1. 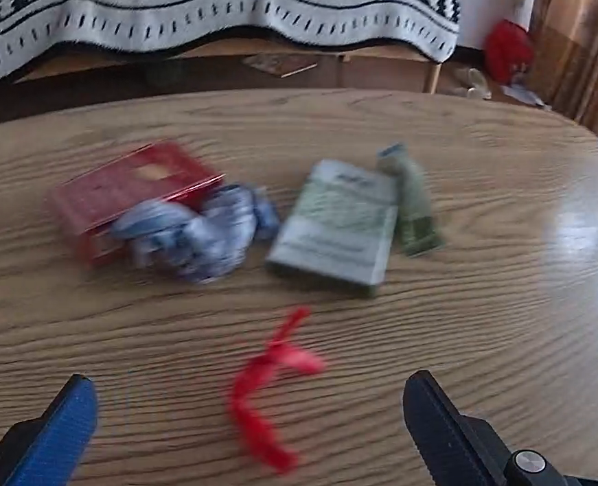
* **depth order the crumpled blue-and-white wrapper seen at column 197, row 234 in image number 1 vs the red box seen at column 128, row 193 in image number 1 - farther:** the red box
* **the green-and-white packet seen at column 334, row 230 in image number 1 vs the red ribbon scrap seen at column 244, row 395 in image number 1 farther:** the green-and-white packet
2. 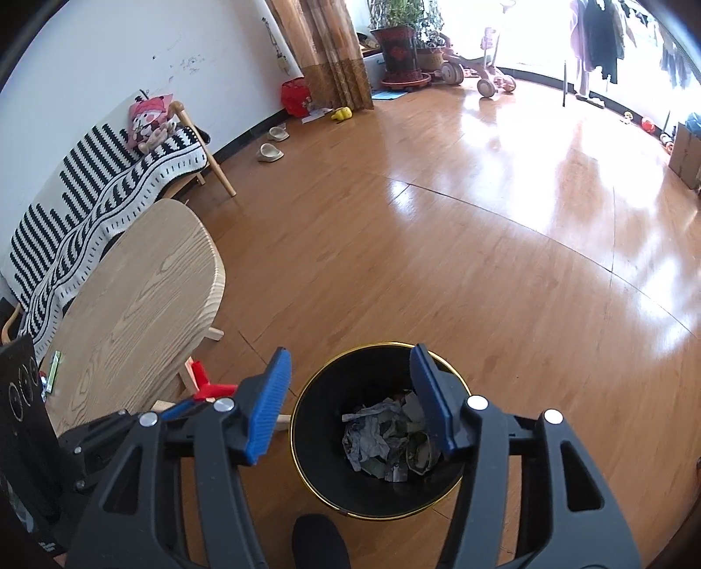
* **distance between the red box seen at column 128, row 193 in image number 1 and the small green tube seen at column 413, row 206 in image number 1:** 16.2 centimeters
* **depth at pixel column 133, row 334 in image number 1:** 17.5 centimeters
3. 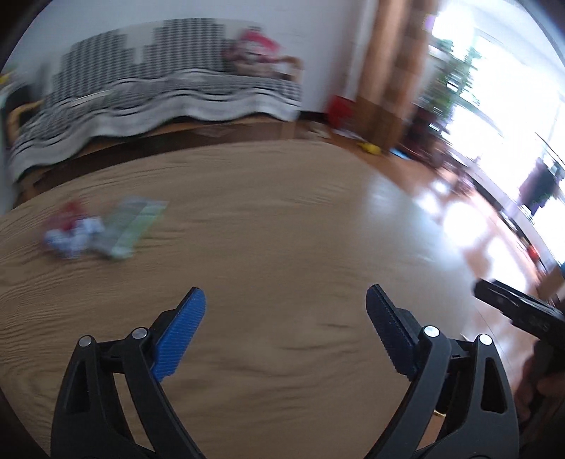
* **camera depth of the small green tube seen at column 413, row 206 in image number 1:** 24.6 centimeters
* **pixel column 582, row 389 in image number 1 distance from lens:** 18.9 centimeters
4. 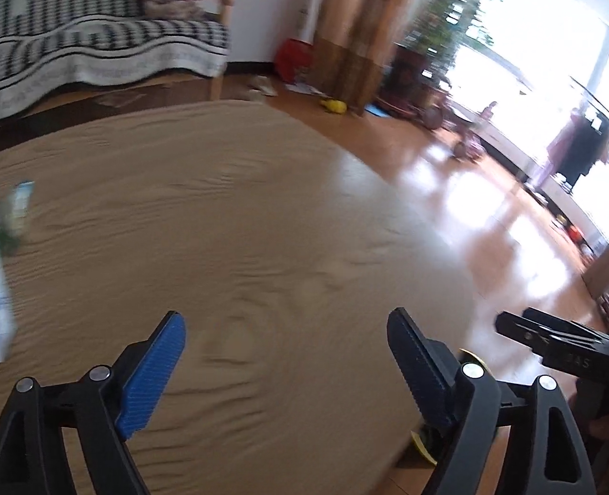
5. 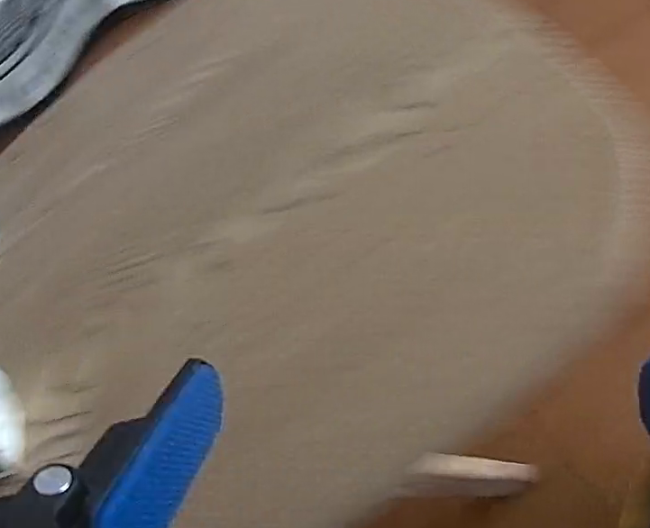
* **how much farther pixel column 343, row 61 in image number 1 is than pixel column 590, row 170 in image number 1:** 131.8 centimeters
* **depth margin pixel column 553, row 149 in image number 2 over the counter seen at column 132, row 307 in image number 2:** 63.6 centimeters
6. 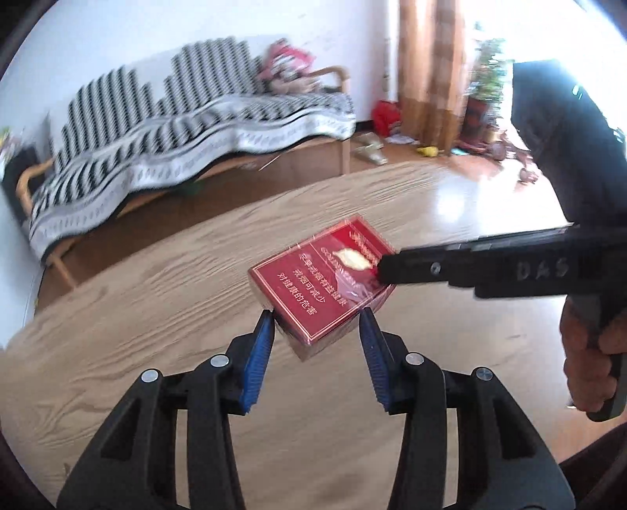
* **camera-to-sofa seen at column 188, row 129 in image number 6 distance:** 74.0 centimeters
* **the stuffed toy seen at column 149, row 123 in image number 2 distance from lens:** 96.3 centimeters
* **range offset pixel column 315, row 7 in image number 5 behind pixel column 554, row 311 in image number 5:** 19.7 centimeters
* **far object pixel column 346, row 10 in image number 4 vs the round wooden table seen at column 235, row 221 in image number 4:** pixel column 346, row 10 in image number 4
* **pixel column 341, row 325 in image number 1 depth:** 19.8 centimeters
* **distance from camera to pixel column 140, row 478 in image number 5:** 8.6 centimeters
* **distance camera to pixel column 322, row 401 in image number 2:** 39.1 centimeters
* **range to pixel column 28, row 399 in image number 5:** 30.4 centimeters
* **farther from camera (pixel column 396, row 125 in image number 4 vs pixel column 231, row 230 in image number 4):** pixel column 396, row 125 in image number 4
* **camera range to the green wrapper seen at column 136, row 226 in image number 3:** 21.4 centimeters
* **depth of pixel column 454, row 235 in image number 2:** 76.6 centimeters
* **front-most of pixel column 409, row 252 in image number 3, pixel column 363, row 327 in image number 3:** pixel column 363, row 327 in image number 3
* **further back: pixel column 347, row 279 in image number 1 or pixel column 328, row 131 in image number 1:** pixel column 328, row 131 in image number 1
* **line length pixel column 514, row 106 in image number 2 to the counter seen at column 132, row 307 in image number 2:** 213.1 centimeters
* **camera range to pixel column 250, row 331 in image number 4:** 21.0 centimeters
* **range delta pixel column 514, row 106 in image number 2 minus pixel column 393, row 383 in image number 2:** 79.3 centimeters
